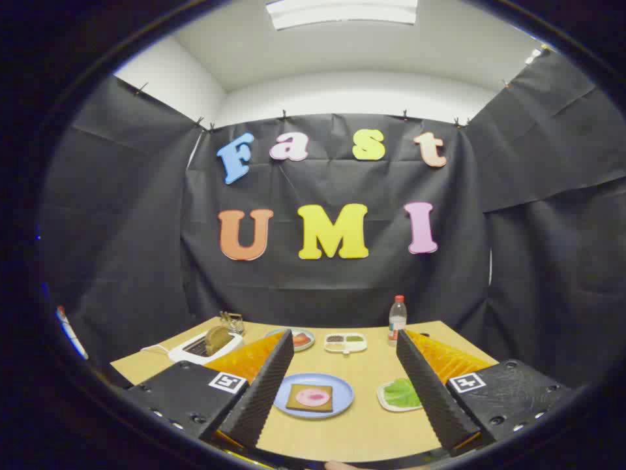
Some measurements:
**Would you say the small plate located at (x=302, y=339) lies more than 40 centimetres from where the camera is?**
yes

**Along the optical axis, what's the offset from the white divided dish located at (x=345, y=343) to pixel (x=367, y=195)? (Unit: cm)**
36.9 centimetres

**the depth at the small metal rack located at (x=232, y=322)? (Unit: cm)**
77.7 centimetres

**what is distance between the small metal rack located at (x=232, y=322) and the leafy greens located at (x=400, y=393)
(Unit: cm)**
70.9 centimetres

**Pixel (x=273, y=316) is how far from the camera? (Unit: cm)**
101.1 centimetres

